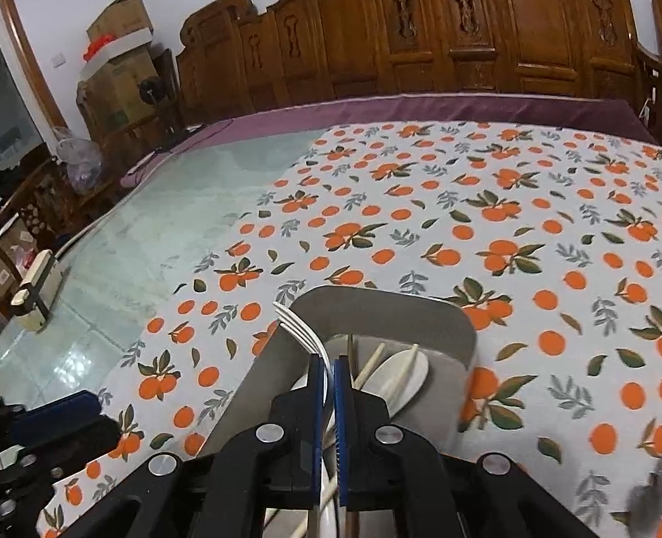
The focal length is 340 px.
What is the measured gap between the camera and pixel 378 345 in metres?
0.240

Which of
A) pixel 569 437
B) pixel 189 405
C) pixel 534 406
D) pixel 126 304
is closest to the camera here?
pixel 569 437

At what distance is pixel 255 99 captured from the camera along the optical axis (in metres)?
1.438

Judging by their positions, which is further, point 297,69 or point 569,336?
point 297,69

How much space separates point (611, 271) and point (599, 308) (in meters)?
0.048

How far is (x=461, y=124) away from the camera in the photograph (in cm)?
50.2

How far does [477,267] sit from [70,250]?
33.07 inches

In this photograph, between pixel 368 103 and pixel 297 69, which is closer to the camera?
pixel 368 103

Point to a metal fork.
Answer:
[311, 346]

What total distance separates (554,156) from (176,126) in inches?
74.16

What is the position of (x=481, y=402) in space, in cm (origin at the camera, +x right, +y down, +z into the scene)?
(9.7, 8.4, 19.3)

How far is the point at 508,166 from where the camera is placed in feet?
1.241

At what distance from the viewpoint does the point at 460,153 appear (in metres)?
0.433

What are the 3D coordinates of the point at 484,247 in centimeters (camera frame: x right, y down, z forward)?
(14.0, -2.1, 29.1)

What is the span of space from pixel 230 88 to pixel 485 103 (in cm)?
119.3

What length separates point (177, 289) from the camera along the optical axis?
37.3 cm

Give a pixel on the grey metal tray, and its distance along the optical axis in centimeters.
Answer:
[459,346], 20.2 centimeters

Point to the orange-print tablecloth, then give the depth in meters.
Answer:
(553,218), 0.292 meters

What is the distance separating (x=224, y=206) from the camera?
0.514 metres

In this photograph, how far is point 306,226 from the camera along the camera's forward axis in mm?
394
